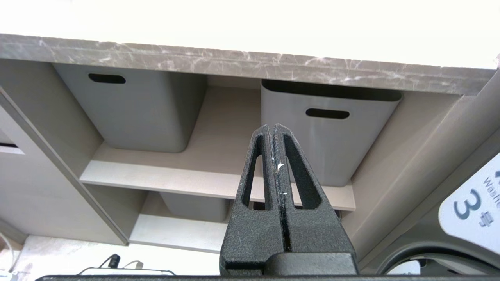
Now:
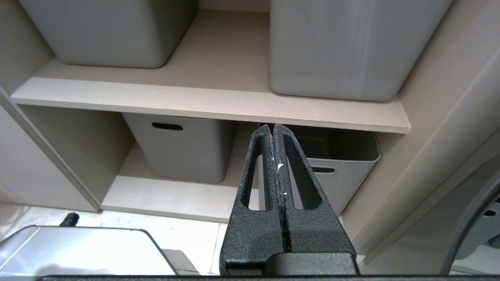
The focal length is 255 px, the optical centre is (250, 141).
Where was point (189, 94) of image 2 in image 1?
[204, 177]
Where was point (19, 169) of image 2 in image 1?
[72, 219]
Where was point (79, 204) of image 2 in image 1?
[112, 240]
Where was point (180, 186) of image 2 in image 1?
[191, 224]
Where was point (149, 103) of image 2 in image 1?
[177, 184]
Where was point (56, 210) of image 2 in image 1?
[92, 242]
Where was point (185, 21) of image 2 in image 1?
[198, 106]
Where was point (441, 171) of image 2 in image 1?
[377, 237]
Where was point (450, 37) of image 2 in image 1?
[372, 162]
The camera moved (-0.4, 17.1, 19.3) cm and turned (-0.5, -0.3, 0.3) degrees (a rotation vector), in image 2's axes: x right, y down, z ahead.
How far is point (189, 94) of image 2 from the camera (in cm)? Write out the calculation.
In image 1: (204, 177)
Lens distortion: small
Without the rotation = (204, 177) rotated by (0.5, 0.3, -0.3) degrees = (206, 175)
Parallax in y = 175 − 94 = 81 px
Pixels from centre = 175 − 141 = 34 px
Depth = (focal length × move down − pixels from centre × move ahead) ÷ parallax = (255 × 17.1 − 34 × 19.3) ÷ 81 = (4360.5 − 656.2) ÷ 81 = 3704.3 ÷ 81 = 45.7 cm
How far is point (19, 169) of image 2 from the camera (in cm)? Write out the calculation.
In image 1: (72, 219)
Lens distortion: small
Without the rotation = (72, 219) rotated by (0.5, 0.3, -0.3) degrees = (75, 217)
Parallax in x = 75 − 19 = 56 px
Pixels from centre = 75 − 250 = -175 px
Depth = (focal length × move right − pixels from centre × move ahead) ÷ parallax = (255 × (-0.4) − (-175) × 19.3) ÷ 56 = (-102 − (-3377.5)) ÷ 56 = 3275.5 ÷ 56 = 58.5 cm
